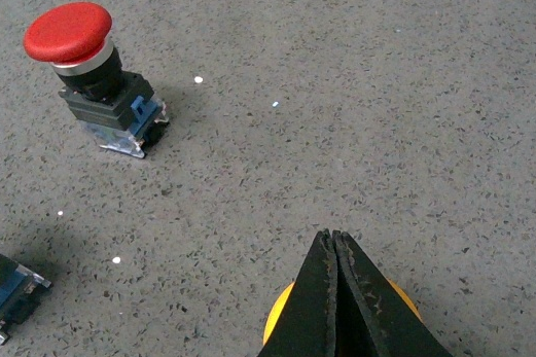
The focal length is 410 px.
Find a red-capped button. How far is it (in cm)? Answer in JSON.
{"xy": [68, 34], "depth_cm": 17.6}
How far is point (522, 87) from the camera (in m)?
0.231
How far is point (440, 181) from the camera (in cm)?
20.1
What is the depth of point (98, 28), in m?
0.179
